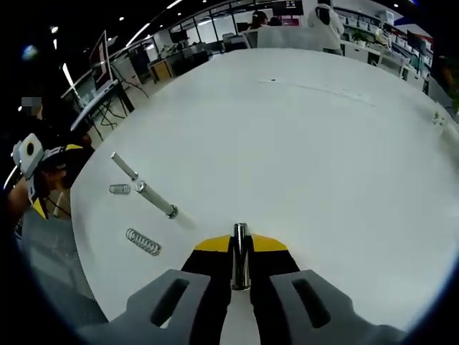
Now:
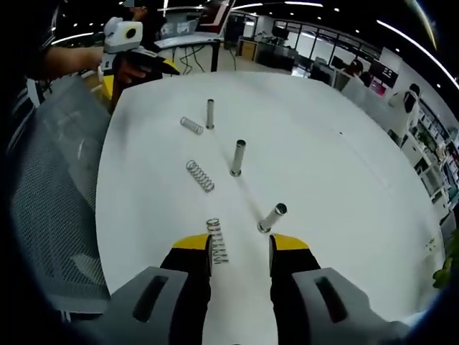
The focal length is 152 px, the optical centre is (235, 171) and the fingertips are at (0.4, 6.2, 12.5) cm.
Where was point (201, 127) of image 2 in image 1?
[126, 185]
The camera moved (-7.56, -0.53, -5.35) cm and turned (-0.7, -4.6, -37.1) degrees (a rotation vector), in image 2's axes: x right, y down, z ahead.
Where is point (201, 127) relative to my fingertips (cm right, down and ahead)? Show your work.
Same point in image 1: (126, 185)
Lens distortion: too large to triangulate
Estimated depth ≈ 26.6 cm
Right of the camera ≈ -6.2 cm
Down from the camera ≈ -8.0 cm
Offset = (right, down, depth) - fingertips = (-6.2, -8.0, 26.6) - (0.4, 6.2, 12.5) = (-6.6, -14.2, 14.1) cm
Between the fingers? no
